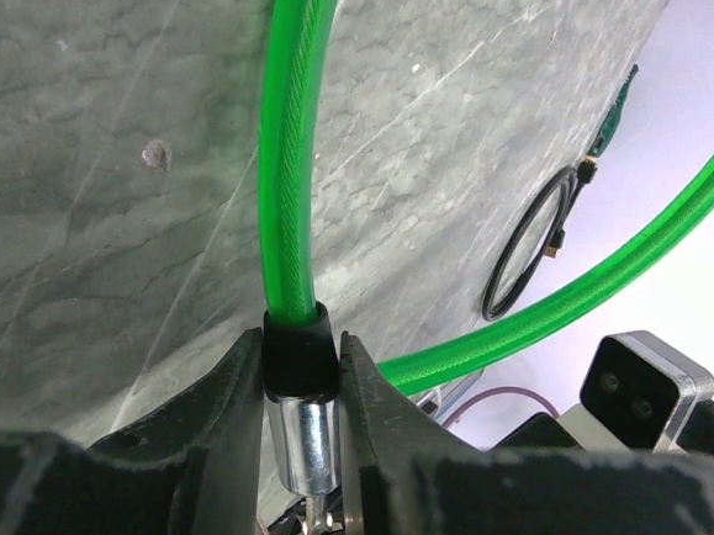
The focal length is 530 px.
Operator: Give the depth of the surface at (606, 28) relative to the camera. In mm, please. Format: JSON
Robot: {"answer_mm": 339}
Operator: How far is the surface at (437, 439) from where the picture was taken? In mm, please. Format: JSON
Robot: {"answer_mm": 77}
Operator: Could you estimate how far the surface at (307, 216) is from the camera? In mm, please. Format: JSON
Robot: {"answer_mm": 123}
Operator: Estimate the distance from the camera to the surface at (324, 232). In mm, please. Format: JSON
Robot: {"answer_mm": 179}
Operator: At what distance from the camera does the surface at (619, 266) appear? In mm, please. Format: JSON
Robot: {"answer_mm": 174}
Operator: Distance of the surface at (83, 406) from camera < 62mm? Format: JSON
Robot: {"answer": false}
Operator: What's the distance from my viewpoint to the surface at (131, 360)? In mm, please. Format: JSON
Robot: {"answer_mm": 131}
Operator: Give an estimate of the distance between the surface at (324, 232) and the surface at (307, 216). In mm, please. Format: JSON
Robot: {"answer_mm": 56}
